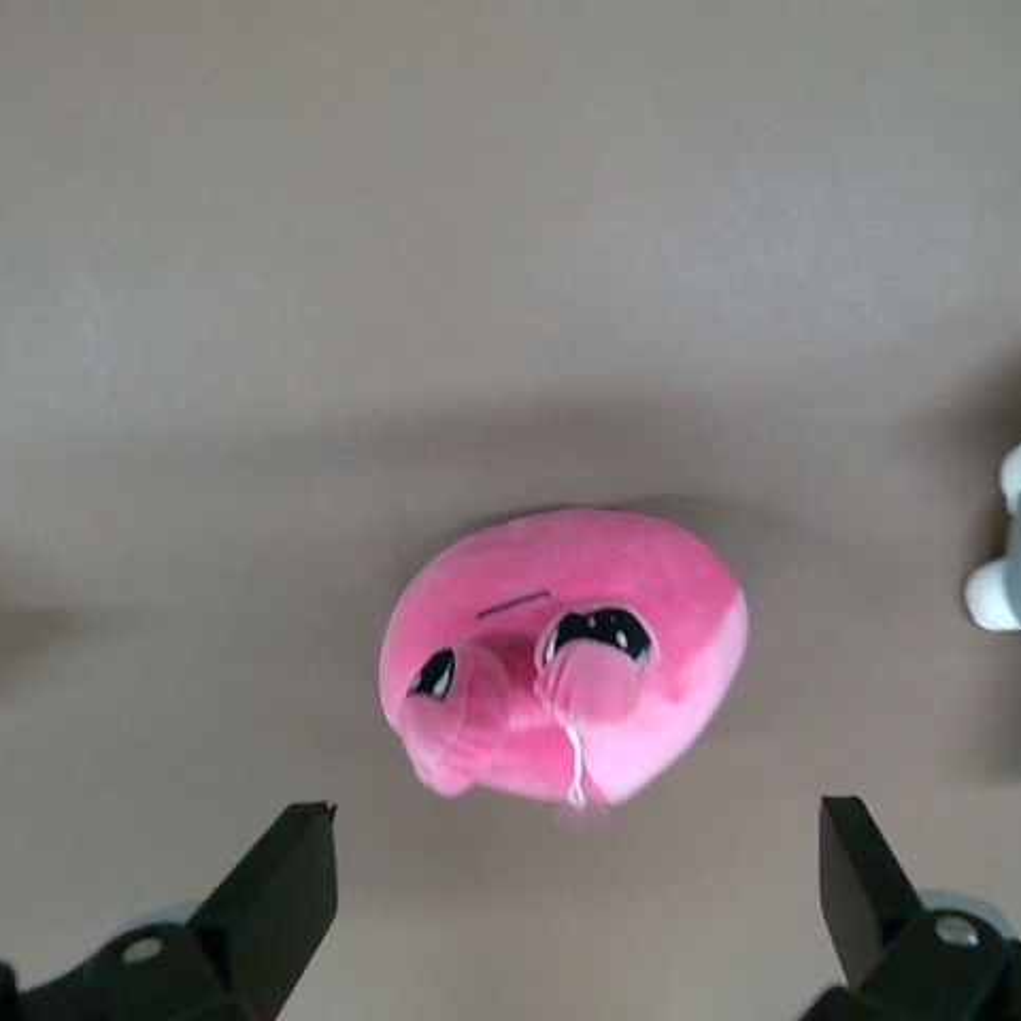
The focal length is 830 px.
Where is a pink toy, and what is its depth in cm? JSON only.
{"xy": [564, 649], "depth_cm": 31.2}
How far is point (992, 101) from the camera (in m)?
0.425
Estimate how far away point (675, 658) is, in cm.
36.5
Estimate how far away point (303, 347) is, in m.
0.466
